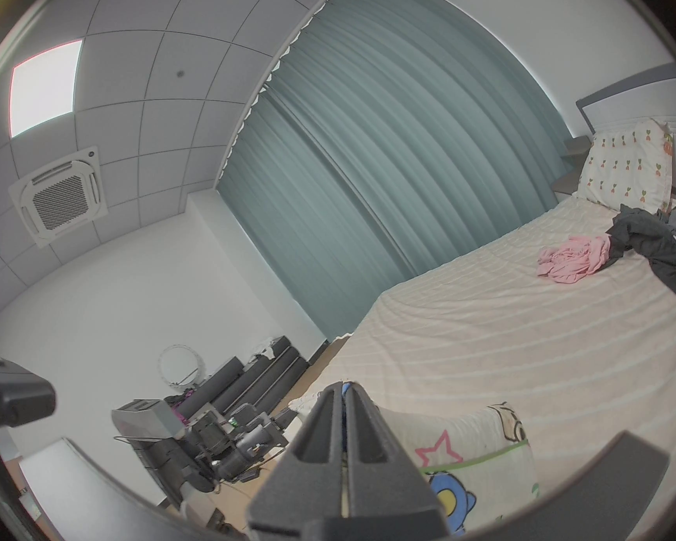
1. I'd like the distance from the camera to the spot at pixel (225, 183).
2.61 metres, roughly.
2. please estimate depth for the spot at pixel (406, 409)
Depth: 0.53 metres.
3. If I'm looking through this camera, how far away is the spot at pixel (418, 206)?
Approximately 1.54 metres.
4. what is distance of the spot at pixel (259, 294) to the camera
It's 2.54 metres away.
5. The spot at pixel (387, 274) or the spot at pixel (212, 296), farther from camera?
The spot at pixel (212, 296), I'd say.
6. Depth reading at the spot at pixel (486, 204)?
It's about 1.27 metres away.
